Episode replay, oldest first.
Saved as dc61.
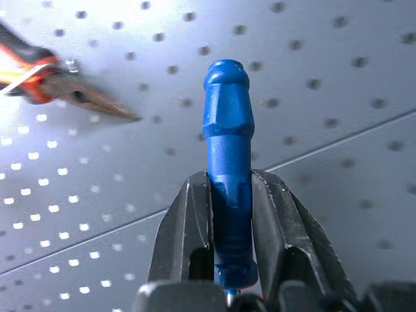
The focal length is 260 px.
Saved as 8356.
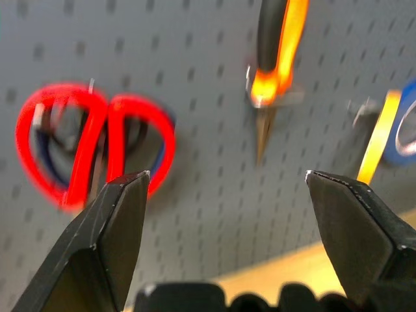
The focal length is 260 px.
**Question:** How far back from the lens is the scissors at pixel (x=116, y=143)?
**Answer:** 15 centimeters.

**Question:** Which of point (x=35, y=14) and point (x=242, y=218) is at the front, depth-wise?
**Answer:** Point (x=35, y=14).

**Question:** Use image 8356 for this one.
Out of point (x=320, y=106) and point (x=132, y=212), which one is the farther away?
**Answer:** Point (x=320, y=106).

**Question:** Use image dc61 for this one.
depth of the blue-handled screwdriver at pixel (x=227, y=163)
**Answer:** 9 centimeters.

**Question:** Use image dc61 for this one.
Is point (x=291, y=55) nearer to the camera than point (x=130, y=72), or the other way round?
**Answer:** Point (x=291, y=55).

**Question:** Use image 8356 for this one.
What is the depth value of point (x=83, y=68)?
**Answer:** 17 centimeters.

